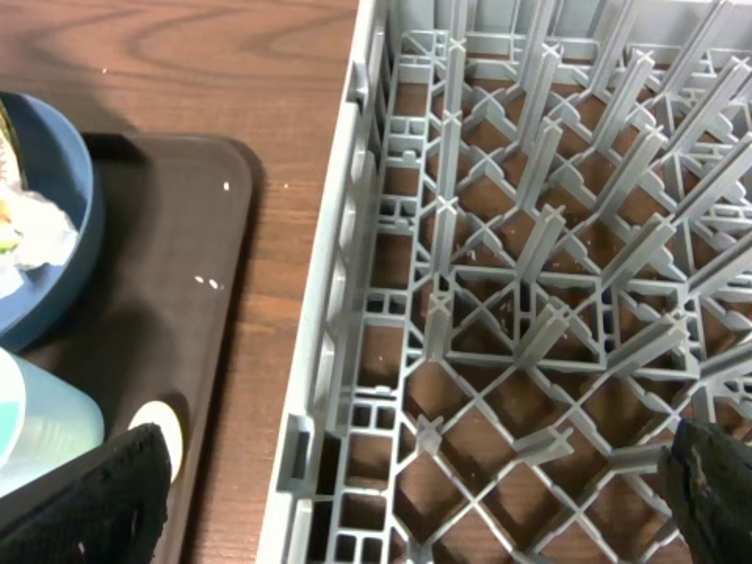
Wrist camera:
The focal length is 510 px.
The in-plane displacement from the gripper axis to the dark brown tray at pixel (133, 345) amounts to 173 millimeters left and 97 millimeters down.
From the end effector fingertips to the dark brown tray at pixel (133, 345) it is 280 millimeters.
